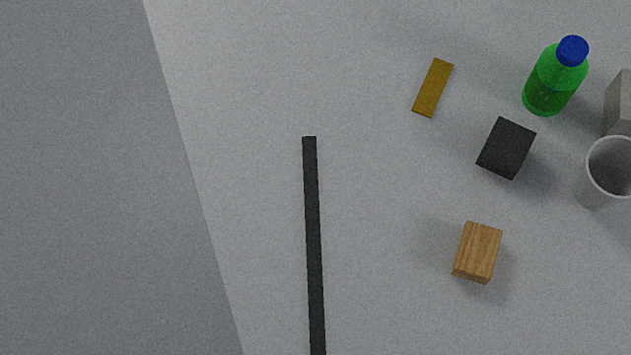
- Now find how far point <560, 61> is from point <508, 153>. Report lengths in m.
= 0.108
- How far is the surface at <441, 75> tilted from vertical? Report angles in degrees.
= 90
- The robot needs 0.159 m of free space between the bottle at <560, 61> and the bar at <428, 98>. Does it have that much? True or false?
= false
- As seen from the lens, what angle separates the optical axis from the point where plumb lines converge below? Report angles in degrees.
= 19
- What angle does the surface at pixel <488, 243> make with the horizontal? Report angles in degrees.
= 0
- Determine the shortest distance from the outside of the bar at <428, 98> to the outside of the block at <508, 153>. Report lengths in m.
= 0.067
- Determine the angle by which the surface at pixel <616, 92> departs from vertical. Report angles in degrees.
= 1
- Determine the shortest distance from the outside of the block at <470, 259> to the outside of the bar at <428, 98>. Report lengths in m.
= 0.132
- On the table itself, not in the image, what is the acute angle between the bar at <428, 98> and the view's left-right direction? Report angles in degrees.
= 66
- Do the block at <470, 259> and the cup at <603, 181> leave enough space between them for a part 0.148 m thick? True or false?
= false
